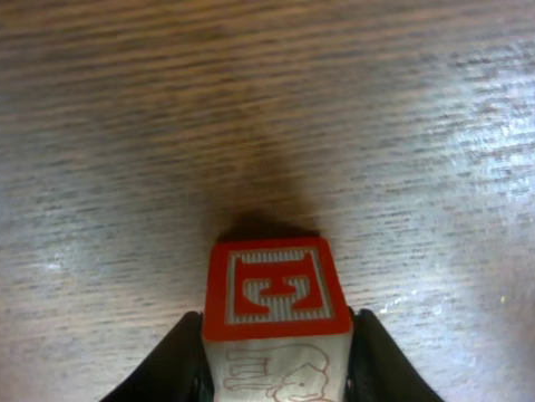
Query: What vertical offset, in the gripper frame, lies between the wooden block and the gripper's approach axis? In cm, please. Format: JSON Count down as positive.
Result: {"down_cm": -1.9}
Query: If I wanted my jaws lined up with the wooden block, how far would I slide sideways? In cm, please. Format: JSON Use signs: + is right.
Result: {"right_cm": 0.5}
